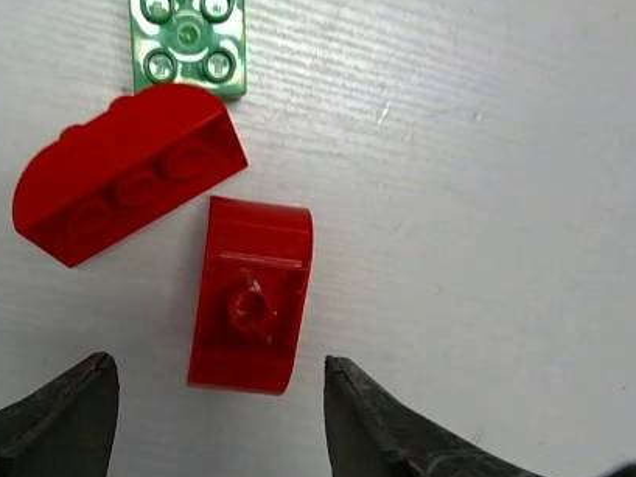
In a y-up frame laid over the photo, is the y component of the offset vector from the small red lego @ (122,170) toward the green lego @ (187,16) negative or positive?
Positive.
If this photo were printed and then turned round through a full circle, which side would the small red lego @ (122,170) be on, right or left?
Left.
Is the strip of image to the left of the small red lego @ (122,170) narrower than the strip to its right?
Yes.
